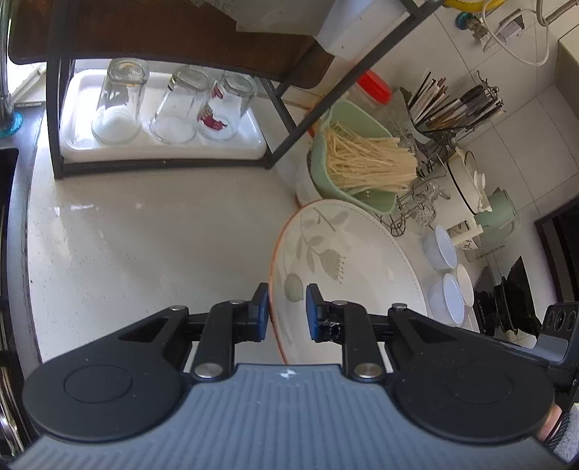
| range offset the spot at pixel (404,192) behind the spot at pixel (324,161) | 58mm |
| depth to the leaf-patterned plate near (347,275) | 217mm |
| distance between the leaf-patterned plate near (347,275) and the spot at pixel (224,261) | 132mm |
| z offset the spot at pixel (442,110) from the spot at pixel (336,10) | 319mm |
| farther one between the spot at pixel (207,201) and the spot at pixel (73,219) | the spot at pixel (207,201) |
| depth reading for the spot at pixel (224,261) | 280mm |
